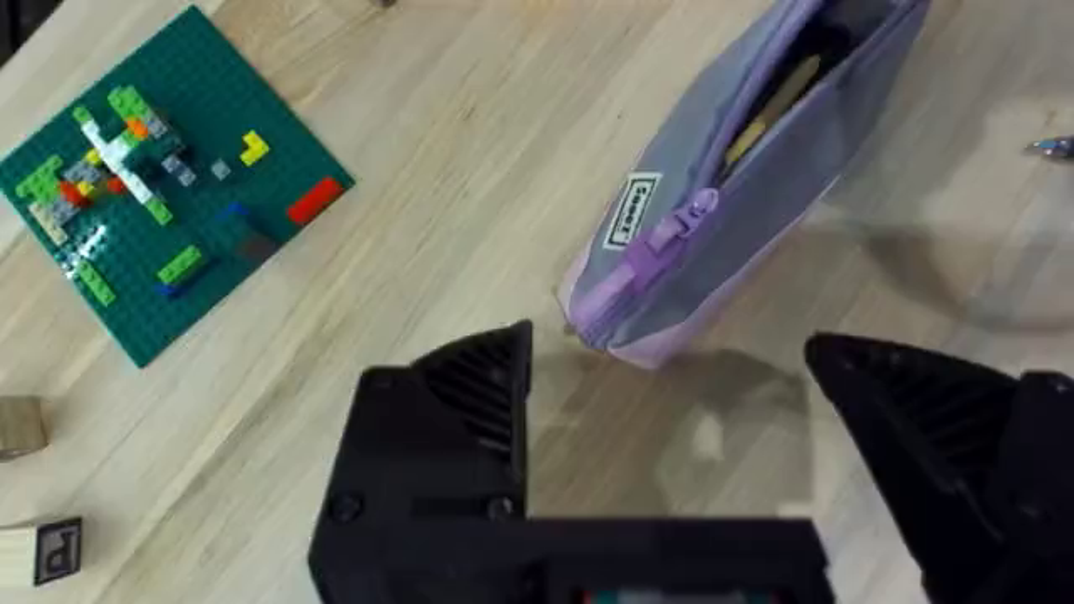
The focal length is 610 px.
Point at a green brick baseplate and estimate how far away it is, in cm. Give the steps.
Pixel: (160, 187)
Edges: (61, 272), (271, 89)
Apparent size = sqrt((271 - 61)^2 + (272 - 89)^2) = 279 px
Actual size ≈ 16.1 cm
Depth = focal length * actual size / apparent size = 610 * 16.1 / 279 = 35.2 cm
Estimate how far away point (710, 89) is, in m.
0.269
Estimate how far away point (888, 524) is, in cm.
31.0
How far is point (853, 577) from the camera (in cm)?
30.7
